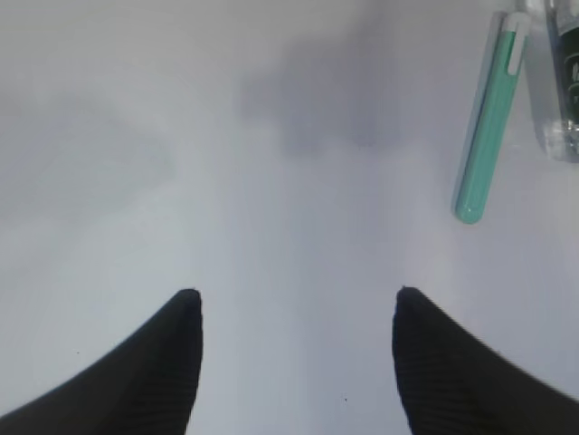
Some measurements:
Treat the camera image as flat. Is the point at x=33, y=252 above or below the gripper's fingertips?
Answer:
above
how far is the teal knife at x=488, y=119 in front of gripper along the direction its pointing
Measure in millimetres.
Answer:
170 millimetres
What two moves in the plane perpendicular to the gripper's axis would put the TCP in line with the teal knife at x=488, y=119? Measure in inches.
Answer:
right by 4.6 inches, up by 1.0 inches
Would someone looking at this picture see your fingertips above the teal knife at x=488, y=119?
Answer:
no
